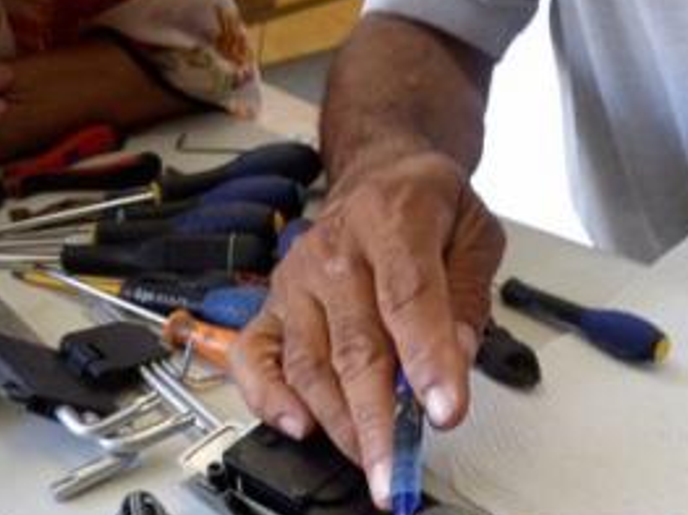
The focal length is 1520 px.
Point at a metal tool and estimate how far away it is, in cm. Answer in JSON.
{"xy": [194, 184], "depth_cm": 81.0}
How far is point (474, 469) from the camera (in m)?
0.61
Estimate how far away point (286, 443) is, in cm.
60.5
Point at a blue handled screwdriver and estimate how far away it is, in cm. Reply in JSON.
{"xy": [592, 322], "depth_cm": 67.2}
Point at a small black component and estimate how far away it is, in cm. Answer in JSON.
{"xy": [309, 492], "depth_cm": 58.0}
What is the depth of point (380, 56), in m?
0.84
